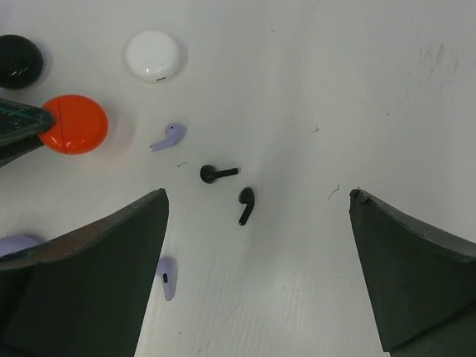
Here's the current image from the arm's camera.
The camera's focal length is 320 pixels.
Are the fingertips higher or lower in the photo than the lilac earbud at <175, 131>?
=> lower
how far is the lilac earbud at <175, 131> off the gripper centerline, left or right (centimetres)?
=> 7.3 to the left
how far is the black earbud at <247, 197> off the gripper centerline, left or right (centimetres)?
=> 1.1 to the left
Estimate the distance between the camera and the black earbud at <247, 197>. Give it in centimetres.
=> 27.2
